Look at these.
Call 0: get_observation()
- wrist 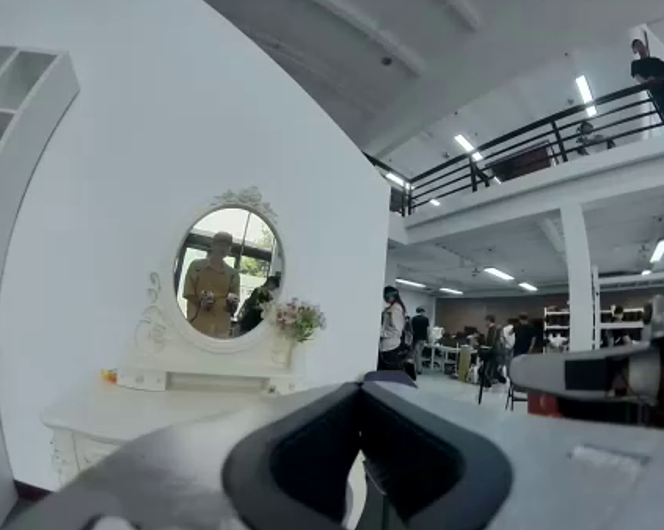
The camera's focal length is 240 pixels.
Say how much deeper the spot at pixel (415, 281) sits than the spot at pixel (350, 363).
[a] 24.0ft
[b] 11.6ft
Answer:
[b]
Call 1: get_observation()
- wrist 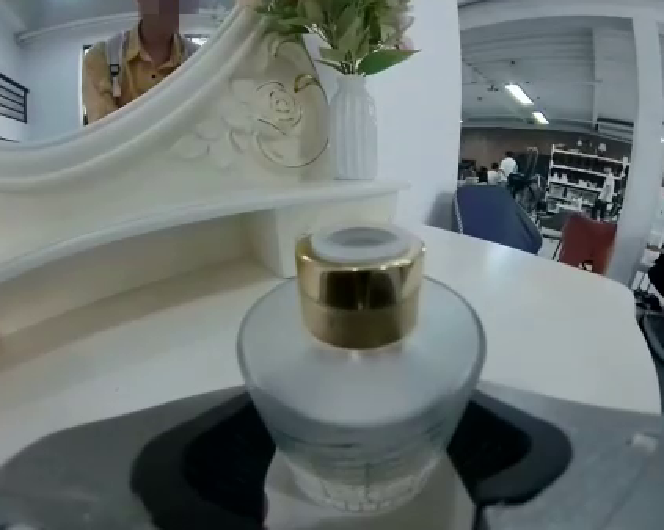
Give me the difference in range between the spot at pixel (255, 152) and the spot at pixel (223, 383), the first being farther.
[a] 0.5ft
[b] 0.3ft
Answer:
[a]
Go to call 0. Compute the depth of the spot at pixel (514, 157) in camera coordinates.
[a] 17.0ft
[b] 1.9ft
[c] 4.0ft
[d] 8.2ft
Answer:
[d]
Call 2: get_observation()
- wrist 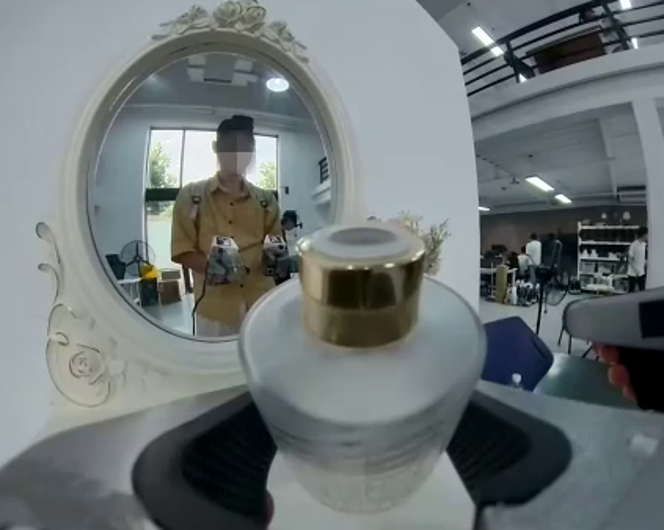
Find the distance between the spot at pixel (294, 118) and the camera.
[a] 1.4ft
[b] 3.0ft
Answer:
[a]
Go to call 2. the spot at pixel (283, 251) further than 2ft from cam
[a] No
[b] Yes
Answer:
[a]
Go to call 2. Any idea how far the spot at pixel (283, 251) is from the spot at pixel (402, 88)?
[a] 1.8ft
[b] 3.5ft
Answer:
[a]
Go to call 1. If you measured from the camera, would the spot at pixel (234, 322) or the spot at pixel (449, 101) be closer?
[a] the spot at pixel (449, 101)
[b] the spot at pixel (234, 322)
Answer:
[b]
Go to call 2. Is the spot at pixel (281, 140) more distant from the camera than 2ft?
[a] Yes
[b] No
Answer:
[b]
